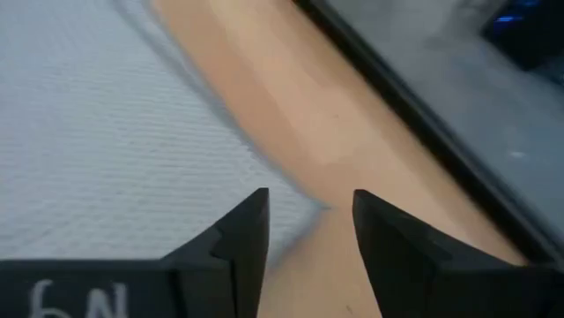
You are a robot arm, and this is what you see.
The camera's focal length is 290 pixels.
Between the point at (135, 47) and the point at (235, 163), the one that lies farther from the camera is the point at (135, 47).
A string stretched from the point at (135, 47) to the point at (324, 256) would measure 0.223 m.
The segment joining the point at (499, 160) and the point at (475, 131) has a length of 0.214 m.
